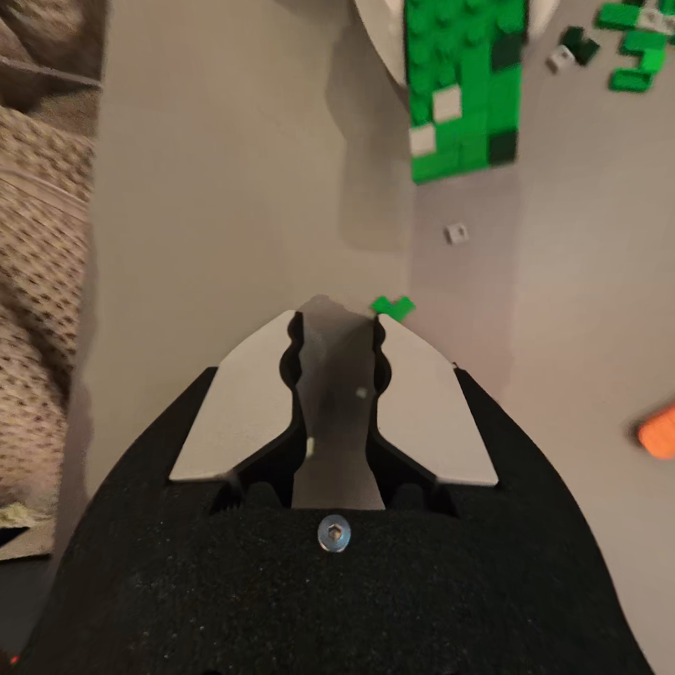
i need the depth for the spot at pixel (378,377)
(Unit: cm) 11cm
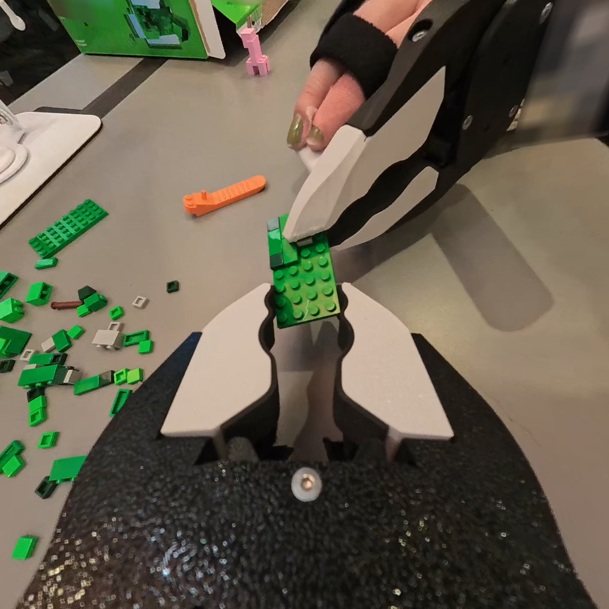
i need the depth for the spot at pixel (430,12)
(Unit: cm) 9cm
